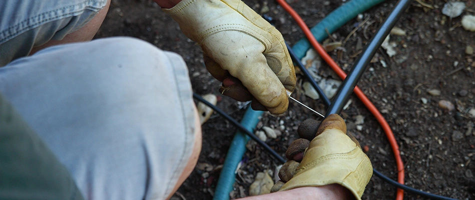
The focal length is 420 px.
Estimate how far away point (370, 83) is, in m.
0.718
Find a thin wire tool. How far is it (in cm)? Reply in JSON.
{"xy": [303, 104], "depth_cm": 59.7}
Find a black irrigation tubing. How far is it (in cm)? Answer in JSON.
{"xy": [241, 128], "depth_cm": 65.7}
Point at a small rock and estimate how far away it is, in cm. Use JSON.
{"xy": [205, 108], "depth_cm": 71.2}
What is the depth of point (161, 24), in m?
0.794
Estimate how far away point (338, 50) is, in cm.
74.8
